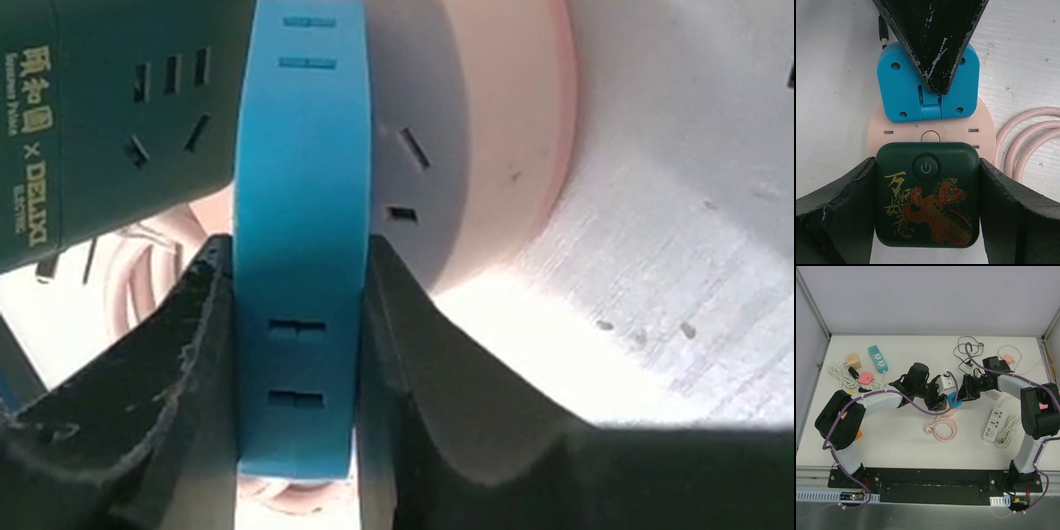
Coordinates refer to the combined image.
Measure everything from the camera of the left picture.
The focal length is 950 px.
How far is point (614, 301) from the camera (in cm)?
17.1
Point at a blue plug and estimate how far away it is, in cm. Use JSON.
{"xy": [295, 173], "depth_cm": 11.4}
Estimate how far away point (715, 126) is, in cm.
14.8
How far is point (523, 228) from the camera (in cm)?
17.1
